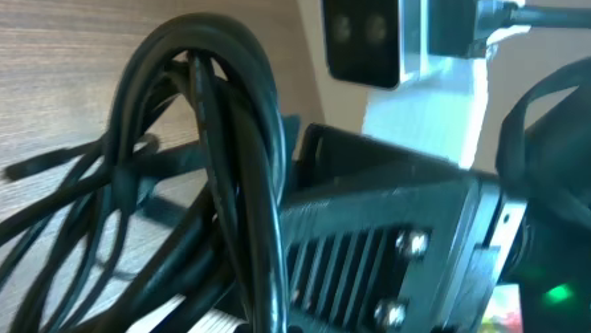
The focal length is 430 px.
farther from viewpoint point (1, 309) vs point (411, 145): Point (1, 309)
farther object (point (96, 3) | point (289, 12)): Point (289, 12)
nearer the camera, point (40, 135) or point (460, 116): Point (460, 116)
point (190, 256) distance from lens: 10.0 cm
